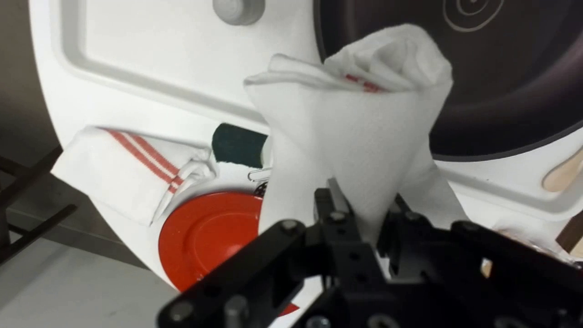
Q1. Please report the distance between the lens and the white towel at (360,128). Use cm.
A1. approx. 13.9 centimetres

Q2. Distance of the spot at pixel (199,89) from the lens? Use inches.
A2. approx. 16.0 inches

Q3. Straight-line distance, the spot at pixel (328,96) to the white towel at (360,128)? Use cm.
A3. approx. 2.0 centimetres

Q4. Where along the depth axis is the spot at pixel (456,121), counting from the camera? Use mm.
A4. approx. 380 millimetres

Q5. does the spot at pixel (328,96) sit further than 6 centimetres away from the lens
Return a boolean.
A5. true

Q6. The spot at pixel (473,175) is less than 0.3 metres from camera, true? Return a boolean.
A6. false

